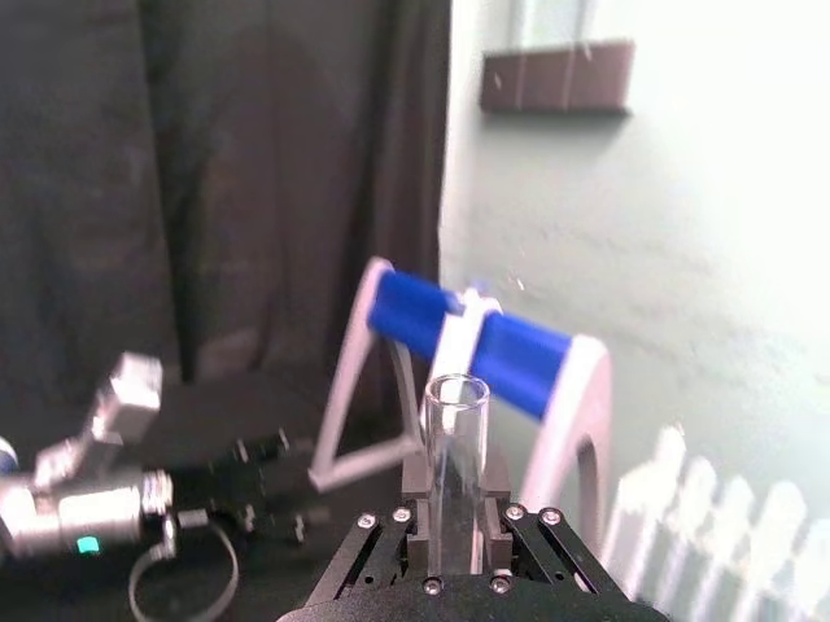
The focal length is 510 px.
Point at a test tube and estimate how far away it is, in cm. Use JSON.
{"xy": [462, 491], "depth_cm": 14.4}
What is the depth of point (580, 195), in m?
0.797
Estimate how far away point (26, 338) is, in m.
0.684
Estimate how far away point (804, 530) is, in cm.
64.1
